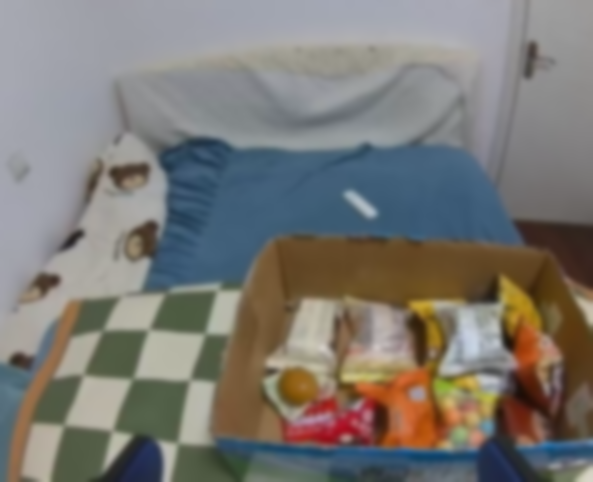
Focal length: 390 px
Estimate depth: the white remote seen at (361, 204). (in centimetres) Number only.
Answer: 126.2
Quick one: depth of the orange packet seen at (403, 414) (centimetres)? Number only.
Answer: 30.6
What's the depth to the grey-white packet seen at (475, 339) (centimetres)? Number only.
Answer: 33.0
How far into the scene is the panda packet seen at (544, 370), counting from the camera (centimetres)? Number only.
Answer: 29.0
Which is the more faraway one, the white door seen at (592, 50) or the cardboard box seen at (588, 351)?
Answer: white door
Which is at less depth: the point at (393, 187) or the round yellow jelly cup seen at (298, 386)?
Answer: round yellow jelly cup seen at (298, 386)
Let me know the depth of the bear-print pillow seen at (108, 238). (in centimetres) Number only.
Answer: 113.6
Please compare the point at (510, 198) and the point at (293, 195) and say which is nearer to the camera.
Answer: point at (293, 195)
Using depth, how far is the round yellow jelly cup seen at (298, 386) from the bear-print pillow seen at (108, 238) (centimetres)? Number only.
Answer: 100.4
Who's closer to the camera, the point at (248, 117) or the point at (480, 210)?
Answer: point at (480, 210)
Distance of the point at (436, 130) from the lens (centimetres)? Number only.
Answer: 153.2
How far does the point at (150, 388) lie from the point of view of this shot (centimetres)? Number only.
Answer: 39.3
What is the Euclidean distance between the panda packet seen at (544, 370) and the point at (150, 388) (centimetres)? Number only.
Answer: 41.8
